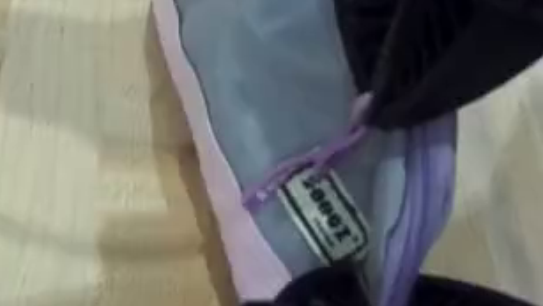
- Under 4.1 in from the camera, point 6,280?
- no
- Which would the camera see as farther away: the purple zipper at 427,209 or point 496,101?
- Farther: point 496,101
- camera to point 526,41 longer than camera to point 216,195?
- no
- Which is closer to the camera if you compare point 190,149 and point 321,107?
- Pretty sure it's point 321,107.
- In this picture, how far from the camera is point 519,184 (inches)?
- It's roughly 13.2 in from the lens.
